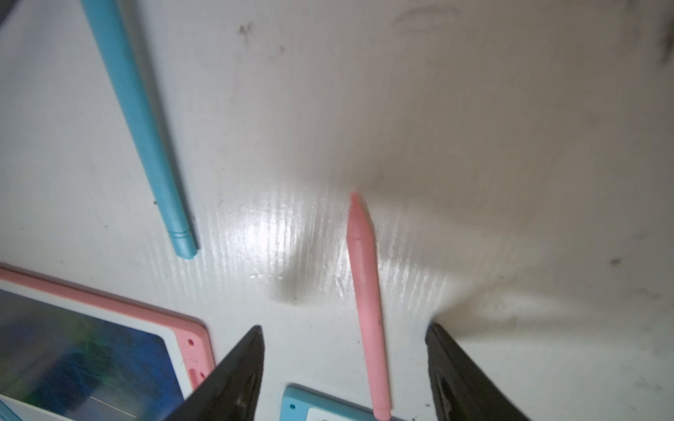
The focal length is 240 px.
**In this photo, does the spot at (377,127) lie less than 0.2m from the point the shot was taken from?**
Yes

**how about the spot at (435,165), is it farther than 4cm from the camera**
Yes

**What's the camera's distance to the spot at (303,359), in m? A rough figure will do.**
0.12m

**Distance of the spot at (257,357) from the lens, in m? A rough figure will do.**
0.09m

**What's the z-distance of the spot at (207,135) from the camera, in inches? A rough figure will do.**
3in

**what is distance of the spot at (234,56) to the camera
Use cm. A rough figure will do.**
7cm

